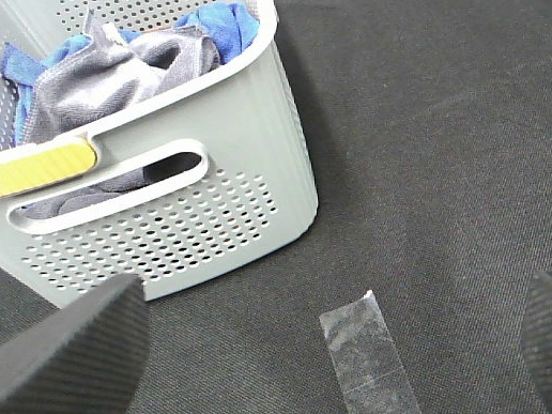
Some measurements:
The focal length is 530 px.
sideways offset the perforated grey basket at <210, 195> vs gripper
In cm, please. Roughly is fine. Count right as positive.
-8
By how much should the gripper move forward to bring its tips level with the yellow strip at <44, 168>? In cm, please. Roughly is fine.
17
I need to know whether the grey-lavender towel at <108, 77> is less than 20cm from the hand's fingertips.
No
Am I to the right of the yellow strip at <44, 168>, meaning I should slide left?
Yes
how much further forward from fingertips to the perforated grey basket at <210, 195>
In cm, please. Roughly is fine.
22
